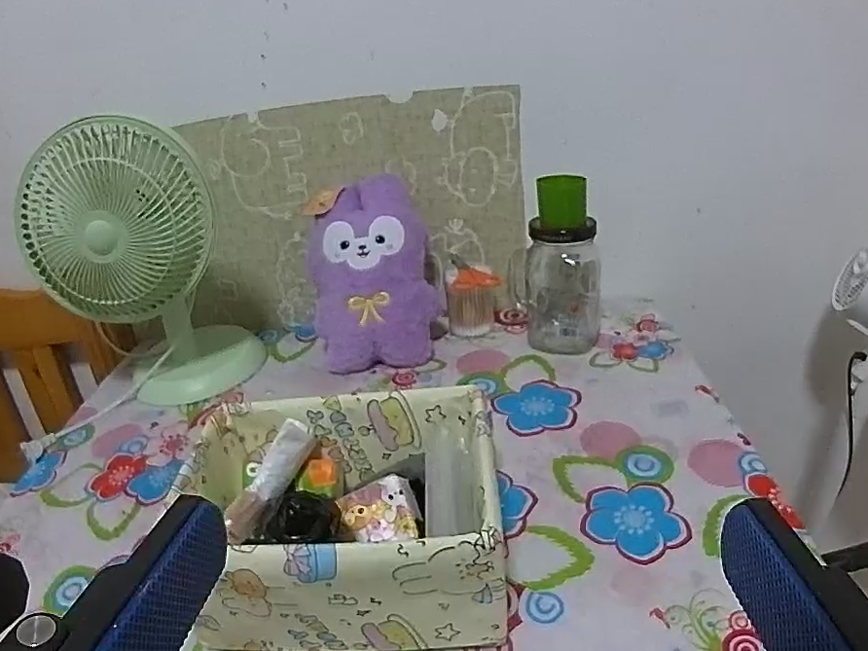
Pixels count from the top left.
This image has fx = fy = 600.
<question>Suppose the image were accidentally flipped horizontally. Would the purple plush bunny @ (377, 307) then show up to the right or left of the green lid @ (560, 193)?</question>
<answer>Right</answer>
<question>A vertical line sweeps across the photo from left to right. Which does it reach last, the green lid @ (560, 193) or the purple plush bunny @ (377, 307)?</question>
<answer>The green lid</answer>
